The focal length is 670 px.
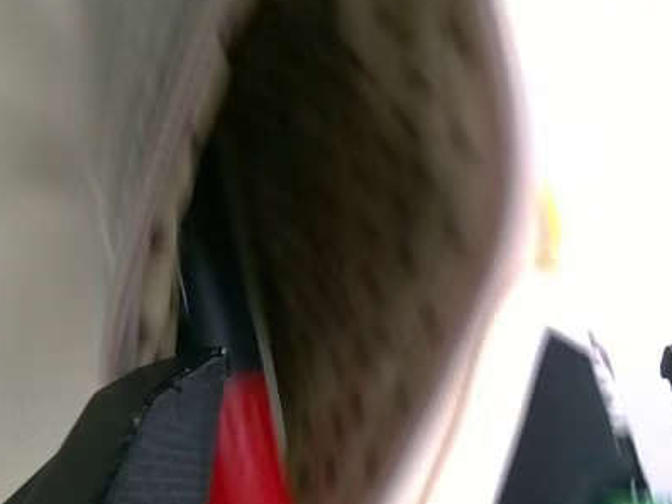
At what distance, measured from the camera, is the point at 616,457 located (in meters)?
0.365

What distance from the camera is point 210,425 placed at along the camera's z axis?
0.092 m

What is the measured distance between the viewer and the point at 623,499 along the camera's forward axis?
34.7 centimetres

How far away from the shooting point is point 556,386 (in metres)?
0.381

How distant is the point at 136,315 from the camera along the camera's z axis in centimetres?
9.9

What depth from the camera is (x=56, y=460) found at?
6.8 cm

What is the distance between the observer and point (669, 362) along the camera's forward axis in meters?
0.099

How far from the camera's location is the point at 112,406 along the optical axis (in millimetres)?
75
